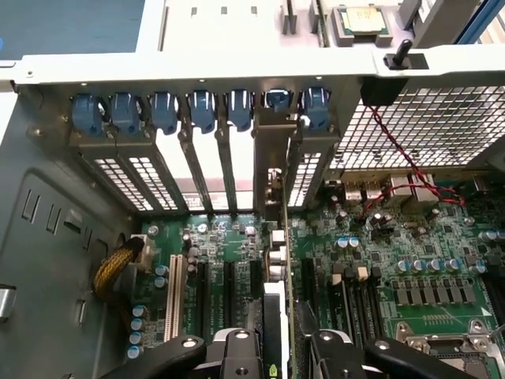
Question: Tell me: is the motherboard at (x=414, y=278) closer to or farther from the camera than the blue latch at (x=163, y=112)?
Answer: Farther.

Question: To get the motherboard at (x=414, y=278) onto the blue clip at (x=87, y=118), is the required image direction down or up?
Answer: Up.

Question: Ignoring horizontal offset, is the blue latch down or up from the motherboard at (x=414, y=278) in the frame?
Answer: Up.

Question: Does the motherboard at (x=414, y=278) appear to the left or to the right of the blue clip in the frame?
Answer: Right.

